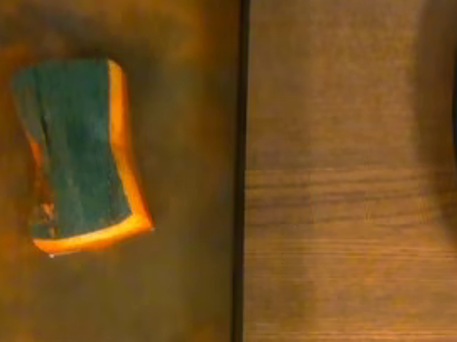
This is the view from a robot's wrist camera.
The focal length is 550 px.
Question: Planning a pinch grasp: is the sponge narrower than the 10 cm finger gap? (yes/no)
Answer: yes

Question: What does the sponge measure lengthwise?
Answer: approx. 9.7 cm

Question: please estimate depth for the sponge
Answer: approx. 27.4 cm

